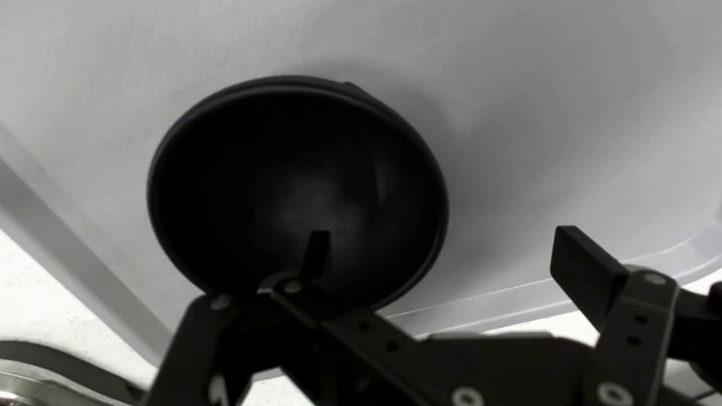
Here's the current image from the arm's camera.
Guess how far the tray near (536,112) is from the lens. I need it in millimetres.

about 211 mm

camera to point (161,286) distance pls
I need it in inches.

about 10.9 in

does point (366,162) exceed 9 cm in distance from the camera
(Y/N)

Y

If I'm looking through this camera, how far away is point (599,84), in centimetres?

about 20.3 cm

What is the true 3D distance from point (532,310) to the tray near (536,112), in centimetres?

about 14.2 cm

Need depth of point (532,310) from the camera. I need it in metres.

about 0.281 m

